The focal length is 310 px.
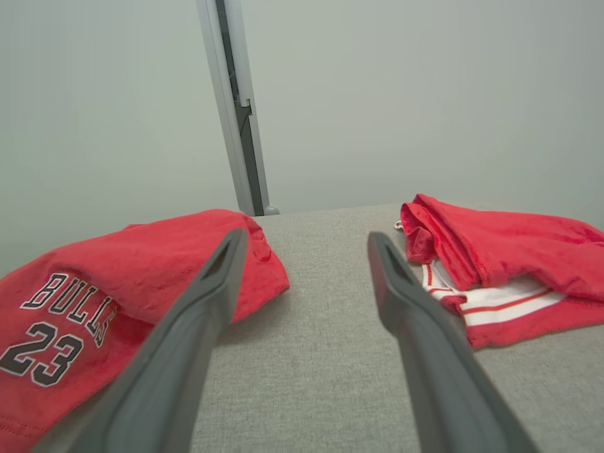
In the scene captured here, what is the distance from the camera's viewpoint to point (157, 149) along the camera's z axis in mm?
712

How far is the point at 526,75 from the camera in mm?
641

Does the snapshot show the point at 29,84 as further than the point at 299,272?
Yes

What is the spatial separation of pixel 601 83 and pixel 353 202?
0.60 meters

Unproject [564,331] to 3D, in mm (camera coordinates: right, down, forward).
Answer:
(200, 80, 214)

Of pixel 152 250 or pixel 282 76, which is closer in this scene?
pixel 152 250

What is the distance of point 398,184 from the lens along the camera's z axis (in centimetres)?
74.7

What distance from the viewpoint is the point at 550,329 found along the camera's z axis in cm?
21.2

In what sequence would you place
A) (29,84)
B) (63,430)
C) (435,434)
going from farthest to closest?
1. (29,84)
2. (63,430)
3. (435,434)

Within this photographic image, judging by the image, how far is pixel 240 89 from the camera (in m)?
0.68

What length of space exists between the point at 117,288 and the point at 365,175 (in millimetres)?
632

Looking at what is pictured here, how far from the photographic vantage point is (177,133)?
2.291 feet

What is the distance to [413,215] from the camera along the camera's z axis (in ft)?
1.06

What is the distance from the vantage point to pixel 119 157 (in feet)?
2.36

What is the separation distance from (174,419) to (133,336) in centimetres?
20.1

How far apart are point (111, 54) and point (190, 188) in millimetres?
300

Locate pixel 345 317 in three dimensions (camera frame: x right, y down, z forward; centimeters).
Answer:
(3.5, 7.4, 24.5)

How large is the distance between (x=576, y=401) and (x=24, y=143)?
1.01 m

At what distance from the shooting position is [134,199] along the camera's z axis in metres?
0.76

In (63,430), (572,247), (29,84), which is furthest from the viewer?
(29,84)

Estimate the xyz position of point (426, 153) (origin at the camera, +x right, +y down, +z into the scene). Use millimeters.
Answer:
(290, -172, 714)

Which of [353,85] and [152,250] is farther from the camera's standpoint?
[353,85]

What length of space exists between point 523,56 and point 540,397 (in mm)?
715
